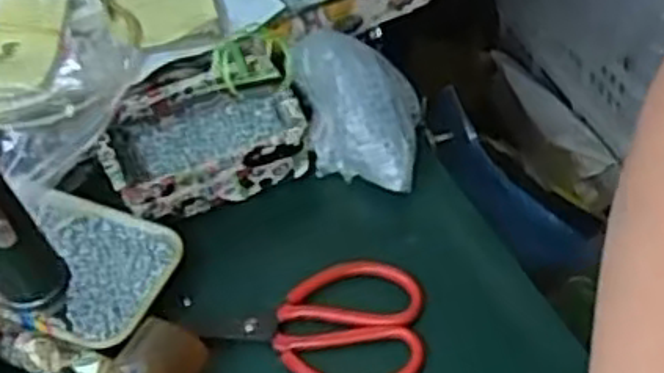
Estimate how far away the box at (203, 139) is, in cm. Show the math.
Edge pixels: (97, 148), (309, 148)
True size ≈ 16.7 cm
Size in the image = 309 − 97 = 212 px
Focal length ≈ 930 px
Depth = focal length × true size ÷ size in the image = 930 × 16.7 ÷ 212 = 73.3 cm
